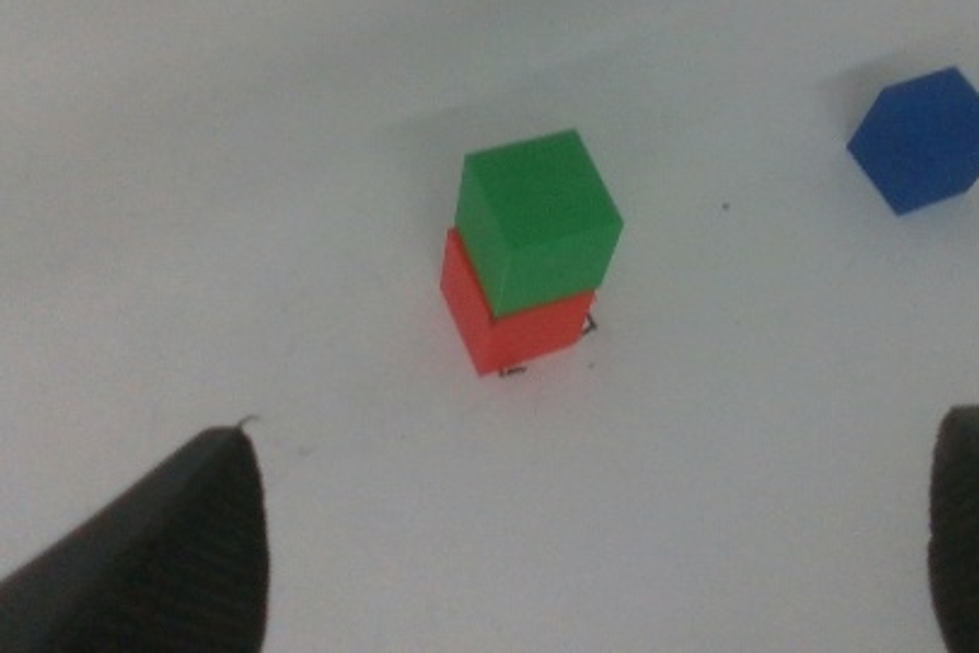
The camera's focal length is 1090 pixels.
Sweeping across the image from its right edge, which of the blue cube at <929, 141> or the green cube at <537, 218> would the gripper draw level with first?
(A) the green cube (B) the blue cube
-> (B) the blue cube
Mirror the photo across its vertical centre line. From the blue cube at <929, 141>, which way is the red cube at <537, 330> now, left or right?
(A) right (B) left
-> (A) right
